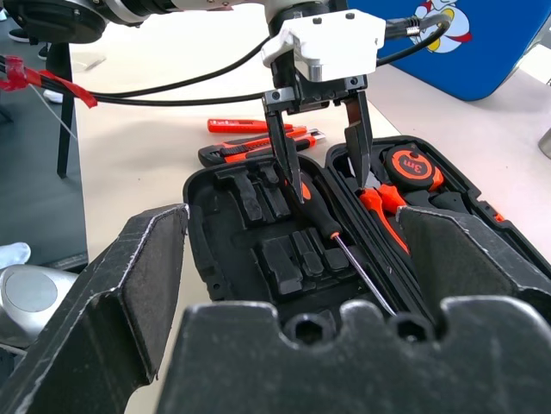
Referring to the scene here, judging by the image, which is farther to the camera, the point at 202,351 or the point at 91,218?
the point at 91,218

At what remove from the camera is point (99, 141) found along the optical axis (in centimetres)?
36.8

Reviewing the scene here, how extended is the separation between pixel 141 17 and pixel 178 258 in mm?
288

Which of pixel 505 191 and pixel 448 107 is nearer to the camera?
pixel 505 191

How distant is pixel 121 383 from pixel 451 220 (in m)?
0.074

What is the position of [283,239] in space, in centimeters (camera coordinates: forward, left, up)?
(29.2, -0.8, -2.9)

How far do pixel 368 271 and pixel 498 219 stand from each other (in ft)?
0.502

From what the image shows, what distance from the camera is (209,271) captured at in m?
0.256

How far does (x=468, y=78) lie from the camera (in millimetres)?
501

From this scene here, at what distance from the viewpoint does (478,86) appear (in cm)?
49.8

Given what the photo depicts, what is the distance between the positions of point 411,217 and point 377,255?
195mm

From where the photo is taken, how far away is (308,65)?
183 mm

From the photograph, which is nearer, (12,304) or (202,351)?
(202,351)

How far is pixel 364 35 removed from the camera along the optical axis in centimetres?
17.6

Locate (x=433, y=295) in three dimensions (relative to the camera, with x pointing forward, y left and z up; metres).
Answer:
(0.085, -0.039, -0.022)

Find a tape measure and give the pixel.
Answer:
[409, 162]

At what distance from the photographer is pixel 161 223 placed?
78 mm

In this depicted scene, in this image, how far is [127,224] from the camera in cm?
7.4
